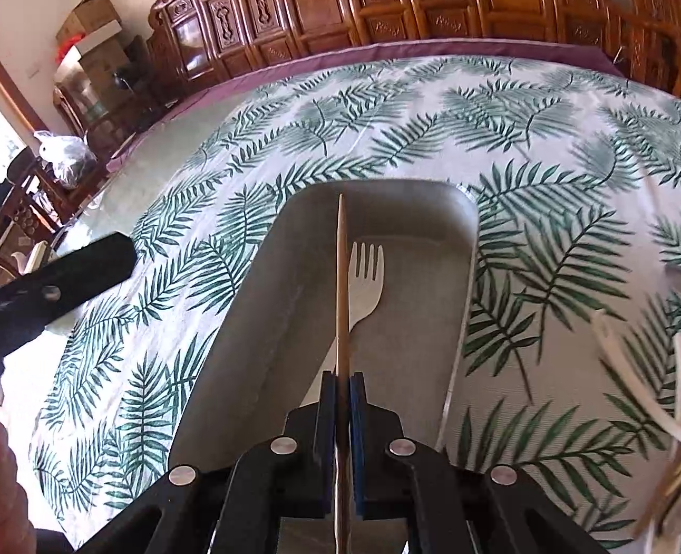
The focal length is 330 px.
- Which has more distance from the camera: the point at (274, 186) or the point at (256, 54)? Return JSON.
- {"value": "point at (256, 54)"}
- Let me know the depth of the point at (118, 163). (Unit: mm) Return JSON.
- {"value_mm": 1174}
- please estimate depth for the point at (273, 78)
(Unit: mm) Return JSON.
- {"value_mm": 998}
- Which lies at a shorter distance from the camera: the point at (349, 34) or the point at (500, 247)? Return JSON.
- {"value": "point at (500, 247)"}
- Could you tell me how far apart the point at (118, 163) and the point at (595, 402) really are? (Unit: mm) Return JSON.
- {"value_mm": 1671}
- Checking: how far is the point at (595, 402) from my camera right now? (Unit: mm) Return JSON.
- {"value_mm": 128}
